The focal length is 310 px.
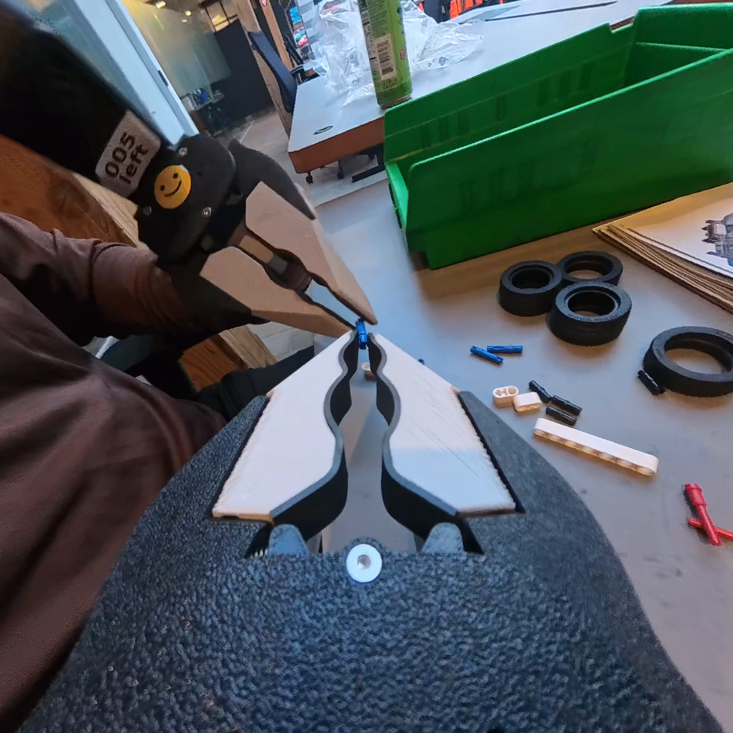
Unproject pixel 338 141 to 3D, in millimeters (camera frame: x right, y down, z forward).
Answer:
(-43, -348, 474)

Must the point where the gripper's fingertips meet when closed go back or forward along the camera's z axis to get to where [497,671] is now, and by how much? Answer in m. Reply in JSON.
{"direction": "back", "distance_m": 0.112}

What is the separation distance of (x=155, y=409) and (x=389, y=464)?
0.284 m

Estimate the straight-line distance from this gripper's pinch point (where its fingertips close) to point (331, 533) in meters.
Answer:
0.118

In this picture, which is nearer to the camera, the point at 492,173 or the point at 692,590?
the point at 692,590

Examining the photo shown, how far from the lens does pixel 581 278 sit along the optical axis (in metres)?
0.229

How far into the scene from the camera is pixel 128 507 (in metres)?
0.204

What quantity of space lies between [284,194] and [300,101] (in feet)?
3.287

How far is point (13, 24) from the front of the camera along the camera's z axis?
10.1 cm

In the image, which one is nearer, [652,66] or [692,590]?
[692,590]

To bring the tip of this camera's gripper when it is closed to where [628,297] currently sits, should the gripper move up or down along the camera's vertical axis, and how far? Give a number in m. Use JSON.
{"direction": "up", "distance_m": 0.031}

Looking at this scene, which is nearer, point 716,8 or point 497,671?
point 497,671

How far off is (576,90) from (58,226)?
2.713 ft

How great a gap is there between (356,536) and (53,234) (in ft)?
1.335

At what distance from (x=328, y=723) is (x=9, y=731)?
0.227m

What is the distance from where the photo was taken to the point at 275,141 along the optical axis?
390.6cm

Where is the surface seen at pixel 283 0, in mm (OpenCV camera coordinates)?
(-1076, -4746, 3985)

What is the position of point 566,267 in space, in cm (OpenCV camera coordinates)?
(16.2, -8.1, 24.9)

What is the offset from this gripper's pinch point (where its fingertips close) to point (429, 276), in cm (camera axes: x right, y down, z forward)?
(6.4, -7.7, 15.9)

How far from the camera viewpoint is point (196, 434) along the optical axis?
288 millimetres

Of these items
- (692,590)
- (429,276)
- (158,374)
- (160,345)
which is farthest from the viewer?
(158,374)

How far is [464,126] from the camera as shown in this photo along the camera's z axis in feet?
1.244

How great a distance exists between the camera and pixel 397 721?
0.121ft

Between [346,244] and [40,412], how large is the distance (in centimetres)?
33.7

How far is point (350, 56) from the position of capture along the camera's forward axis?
21.87 inches

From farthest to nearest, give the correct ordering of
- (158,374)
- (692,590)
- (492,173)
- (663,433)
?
(158,374)
(492,173)
(663,433)
(692,590)

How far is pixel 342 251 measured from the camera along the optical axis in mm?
399
